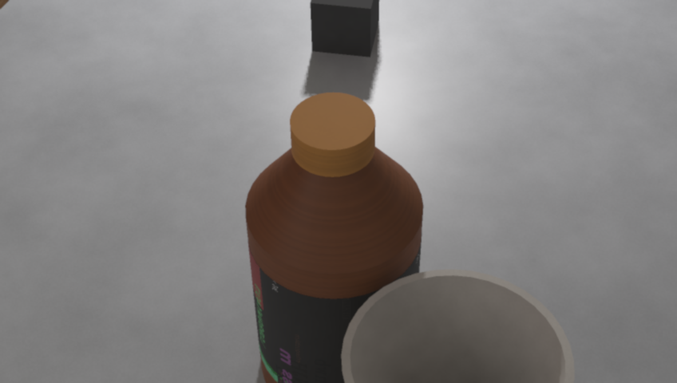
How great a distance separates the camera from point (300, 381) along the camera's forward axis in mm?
439

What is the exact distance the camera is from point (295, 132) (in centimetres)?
37.3

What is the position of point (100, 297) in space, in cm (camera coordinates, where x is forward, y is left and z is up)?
(50.5, 11.1, -4.9)

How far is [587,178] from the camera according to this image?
1.823 feet

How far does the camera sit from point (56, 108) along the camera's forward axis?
598 millimetres

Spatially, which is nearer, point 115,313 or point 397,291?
point 397,291

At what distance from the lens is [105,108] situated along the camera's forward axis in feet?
1.960

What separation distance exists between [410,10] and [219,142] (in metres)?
0.158

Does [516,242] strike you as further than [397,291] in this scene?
Yes

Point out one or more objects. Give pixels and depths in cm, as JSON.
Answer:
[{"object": "bottle", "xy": [326, 236], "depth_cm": 38.3}]

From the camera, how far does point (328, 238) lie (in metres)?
0.383

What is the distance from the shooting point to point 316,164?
0.373 m

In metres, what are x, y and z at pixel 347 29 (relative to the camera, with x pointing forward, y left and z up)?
(0.614, -0.005, 0.092)

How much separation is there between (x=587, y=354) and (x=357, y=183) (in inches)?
6.36

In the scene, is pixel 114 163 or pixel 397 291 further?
pixel 114 163

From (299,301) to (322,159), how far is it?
0.197 feet

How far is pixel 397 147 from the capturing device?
57.3cm

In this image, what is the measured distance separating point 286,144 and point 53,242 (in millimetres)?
132
